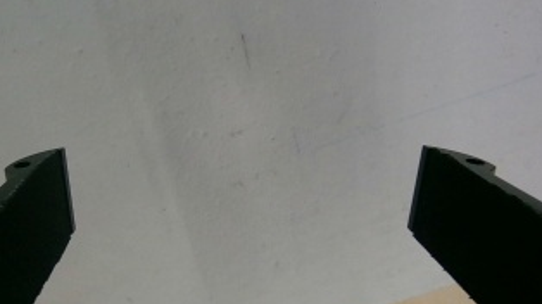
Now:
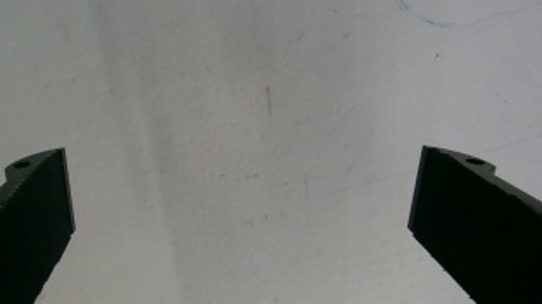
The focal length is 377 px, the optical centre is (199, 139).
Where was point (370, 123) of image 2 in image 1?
[357, 67]
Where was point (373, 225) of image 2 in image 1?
[373, 178]
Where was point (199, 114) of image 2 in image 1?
[174, 70]
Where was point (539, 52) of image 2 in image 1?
out of view
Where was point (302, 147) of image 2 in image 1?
[287, 98]
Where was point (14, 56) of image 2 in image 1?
out of view
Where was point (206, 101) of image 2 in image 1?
[179, 54]
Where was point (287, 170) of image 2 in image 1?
[273, 123]
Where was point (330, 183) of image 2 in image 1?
[321, 136]
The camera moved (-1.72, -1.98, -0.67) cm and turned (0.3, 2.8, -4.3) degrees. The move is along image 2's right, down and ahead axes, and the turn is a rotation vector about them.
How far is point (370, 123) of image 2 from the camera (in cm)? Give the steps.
Same point in image 1: (357, 67)
Lens distortion: small
Without the rotation = (357, 67) rotated by (-0.3, -2.8, 4.3) degrees = (340, 82)
Parallax in y = 82 − 123 = -41 px
Pixels from centre = 82 − 139 = -57 px
Depth = (focal length × move down − pixels from centre × move ahead) ÷ parallax = (377 × (-1.98) − (-57) × (-0.67)) ÷ (-41) = (-746.46 − 38.19) ÷ (-41) = -784.65 ÷ (-41) = 19.1 cm
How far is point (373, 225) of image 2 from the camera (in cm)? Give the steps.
Same point in image 1: (373, 178)
Lens distortion: small
Without the rotation = (373, 178) rotated by (-0.3, -2.8, 4.3) degrees = (348, 191)
Parallax in y = 191 − 225 = -34 px
Pixels from centre = 191 − 139 = 52 px
Depth = (focal length × move down − pixels from centre × move ahead) ÷ parallax = (377 × (-1.98) − 52 × (-0.67)) ÷ (-34) = (-746.46 − (-34.84)) ÷ (-34) = -711.62 ÷ (-34) = 20.9 cm
